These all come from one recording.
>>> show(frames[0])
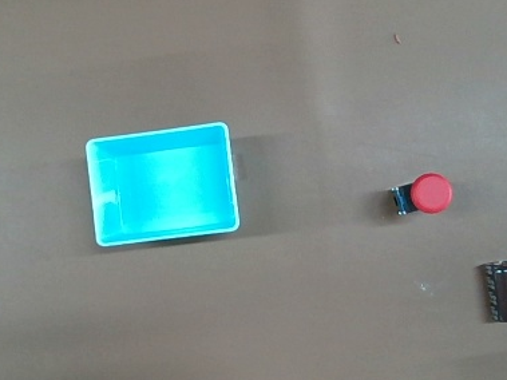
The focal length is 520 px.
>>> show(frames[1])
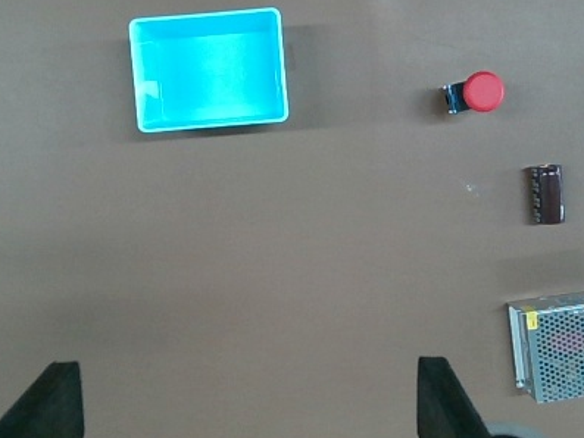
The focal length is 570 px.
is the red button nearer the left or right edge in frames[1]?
Right
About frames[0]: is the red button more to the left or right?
Right
